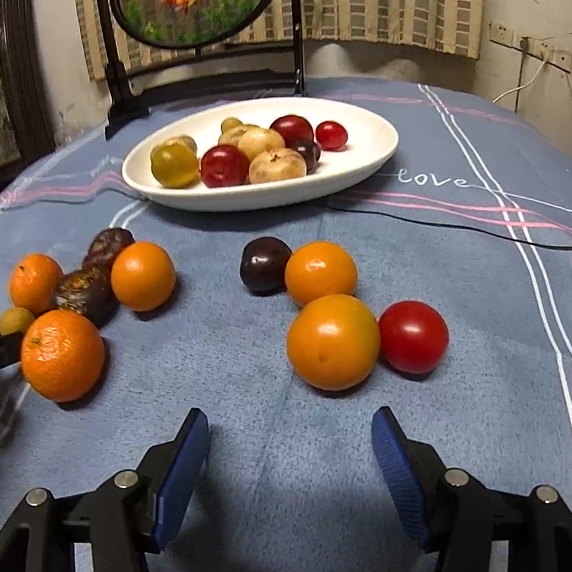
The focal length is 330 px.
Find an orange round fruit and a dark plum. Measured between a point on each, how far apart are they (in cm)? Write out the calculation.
Orange round fruit: pixel (332, 341), depth ≈ 11.9 cm
Dark plum: pixel (264, 270), depth ≈ 16.7 cm
Gap in the image plane ≈ 4.5 cm
Depth gap = 16.7 − 11.9 = 4.8 cm
Total distance = √(gap in the image plane² + depth gap²) = √(4.5² + 4.8²) = 6.6 cm
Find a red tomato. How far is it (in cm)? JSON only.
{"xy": [413, 335], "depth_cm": 12.7}
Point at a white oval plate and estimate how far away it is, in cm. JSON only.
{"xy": [243, 201], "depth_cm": 19.7}
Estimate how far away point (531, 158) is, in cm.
28.0
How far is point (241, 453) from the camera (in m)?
0.123
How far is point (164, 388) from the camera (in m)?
0.143
